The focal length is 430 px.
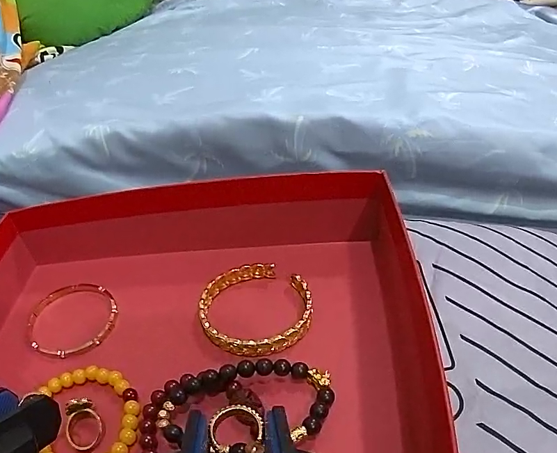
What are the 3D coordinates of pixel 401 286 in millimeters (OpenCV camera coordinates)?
(55, 25, 185)

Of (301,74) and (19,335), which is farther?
(301,74)

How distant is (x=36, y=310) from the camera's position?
23.4cm

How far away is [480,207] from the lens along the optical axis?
1.094ft

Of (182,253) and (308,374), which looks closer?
(308,374)

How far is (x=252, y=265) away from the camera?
237 mm

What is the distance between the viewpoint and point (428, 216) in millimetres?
346

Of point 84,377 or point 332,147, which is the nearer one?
point 84,377

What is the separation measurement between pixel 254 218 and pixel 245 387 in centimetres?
10.4

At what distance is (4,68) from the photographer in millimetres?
578

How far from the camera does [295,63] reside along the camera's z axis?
45.4cm

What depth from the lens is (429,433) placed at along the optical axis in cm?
12.8

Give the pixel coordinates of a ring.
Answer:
(83, 432)

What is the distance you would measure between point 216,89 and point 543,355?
0.354 metres

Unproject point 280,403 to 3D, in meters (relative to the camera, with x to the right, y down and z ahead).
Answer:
(0.002, 0.076, 0.175)

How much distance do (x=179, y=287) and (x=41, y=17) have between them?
852 millimetres

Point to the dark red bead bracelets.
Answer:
(236, 387)

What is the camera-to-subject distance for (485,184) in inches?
12.74

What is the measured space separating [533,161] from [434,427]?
0.274 meters
